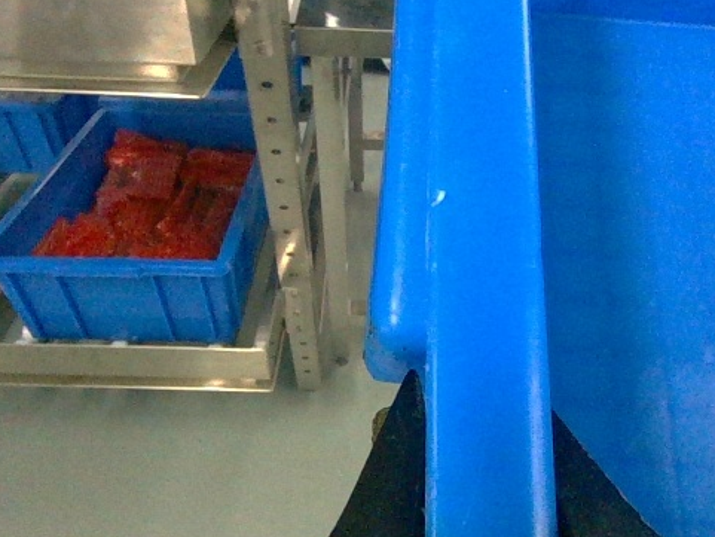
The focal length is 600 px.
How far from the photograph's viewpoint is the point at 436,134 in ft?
0.26

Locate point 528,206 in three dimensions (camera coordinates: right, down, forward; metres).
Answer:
(0.022, -0.008, 0.074)

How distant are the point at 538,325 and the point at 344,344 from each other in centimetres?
117.0

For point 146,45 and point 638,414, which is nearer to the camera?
point 638,414

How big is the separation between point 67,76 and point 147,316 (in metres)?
0.42

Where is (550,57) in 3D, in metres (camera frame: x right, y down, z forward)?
(0.095, -0.104, 0.286)

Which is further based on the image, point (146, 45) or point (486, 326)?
point (146, 45)

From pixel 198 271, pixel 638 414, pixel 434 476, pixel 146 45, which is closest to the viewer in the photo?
pixel 434 476

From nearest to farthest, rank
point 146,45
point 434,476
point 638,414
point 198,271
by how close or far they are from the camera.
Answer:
point 434,476
point 638,414
point 146,45
point 198,271

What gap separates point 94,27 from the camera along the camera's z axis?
531 millimetres

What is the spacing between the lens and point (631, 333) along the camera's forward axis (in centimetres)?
23.4

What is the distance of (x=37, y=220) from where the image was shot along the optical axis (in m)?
0.96

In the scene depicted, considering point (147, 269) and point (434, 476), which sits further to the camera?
point (147, 269)

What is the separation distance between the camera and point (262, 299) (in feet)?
3.22

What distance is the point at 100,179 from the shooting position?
1.11 metres

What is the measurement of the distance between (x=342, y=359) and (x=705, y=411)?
41.61 inches

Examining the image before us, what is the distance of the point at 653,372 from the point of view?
0.23m

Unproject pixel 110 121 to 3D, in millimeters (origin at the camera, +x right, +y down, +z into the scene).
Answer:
(-459, -276, 1149)

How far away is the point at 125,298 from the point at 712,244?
796 mm

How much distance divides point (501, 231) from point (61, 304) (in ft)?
3.06

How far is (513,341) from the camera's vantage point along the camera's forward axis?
70 millimetres

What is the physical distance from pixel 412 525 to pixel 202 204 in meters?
1.05

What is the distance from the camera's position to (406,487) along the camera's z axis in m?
0.07
